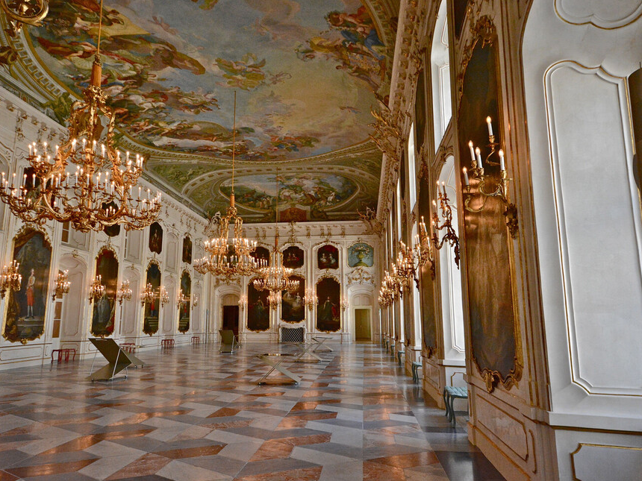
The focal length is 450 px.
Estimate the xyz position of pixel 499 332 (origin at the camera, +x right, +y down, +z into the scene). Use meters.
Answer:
(1.54, 0.79, 3.89)

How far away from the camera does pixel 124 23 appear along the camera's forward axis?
10.1 metres

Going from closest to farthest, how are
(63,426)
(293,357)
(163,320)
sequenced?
(63,426) → (293,357) → (163,320)

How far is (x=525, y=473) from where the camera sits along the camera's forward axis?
128 inches

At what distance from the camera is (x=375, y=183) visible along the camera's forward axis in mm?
22079

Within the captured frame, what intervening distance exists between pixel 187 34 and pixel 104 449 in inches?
370

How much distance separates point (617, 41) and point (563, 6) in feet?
1.48

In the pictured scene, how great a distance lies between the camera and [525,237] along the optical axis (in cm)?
330

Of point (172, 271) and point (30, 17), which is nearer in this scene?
point (30, 17)

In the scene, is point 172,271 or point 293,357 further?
point 172,271

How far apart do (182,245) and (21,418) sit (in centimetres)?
1756

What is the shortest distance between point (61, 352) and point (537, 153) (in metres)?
14.7

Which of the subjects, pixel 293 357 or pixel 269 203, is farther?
pixel 269 203

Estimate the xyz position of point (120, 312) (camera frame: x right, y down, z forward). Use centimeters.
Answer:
(-749, 270, 1647)

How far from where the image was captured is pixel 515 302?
11.3 ft

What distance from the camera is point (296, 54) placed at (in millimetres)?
11333

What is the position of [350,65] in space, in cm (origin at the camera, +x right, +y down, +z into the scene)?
(76, -456, 1164)

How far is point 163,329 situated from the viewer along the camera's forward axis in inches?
809

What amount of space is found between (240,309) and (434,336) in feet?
66.4

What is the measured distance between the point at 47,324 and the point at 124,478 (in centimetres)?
1135

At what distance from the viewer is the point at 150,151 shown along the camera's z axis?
17.5m

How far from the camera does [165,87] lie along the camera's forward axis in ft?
42.8

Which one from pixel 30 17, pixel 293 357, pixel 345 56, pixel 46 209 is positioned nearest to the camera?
pixel 30 17
